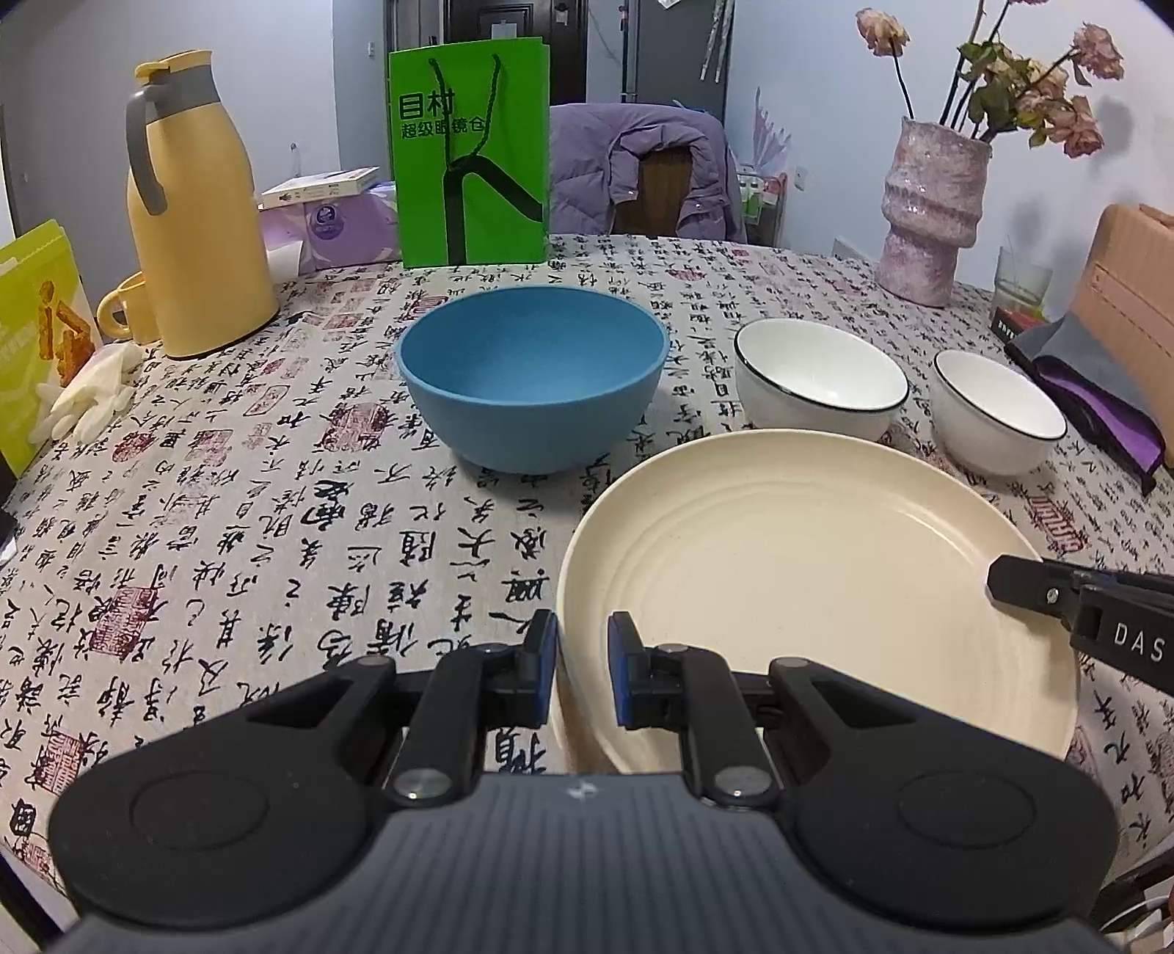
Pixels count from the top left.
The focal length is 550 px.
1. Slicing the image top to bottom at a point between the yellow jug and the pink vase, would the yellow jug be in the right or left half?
left
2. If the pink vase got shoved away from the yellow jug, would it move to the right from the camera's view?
yes
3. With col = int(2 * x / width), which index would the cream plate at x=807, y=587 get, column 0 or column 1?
column 1
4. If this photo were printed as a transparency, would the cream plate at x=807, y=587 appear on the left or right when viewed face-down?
left
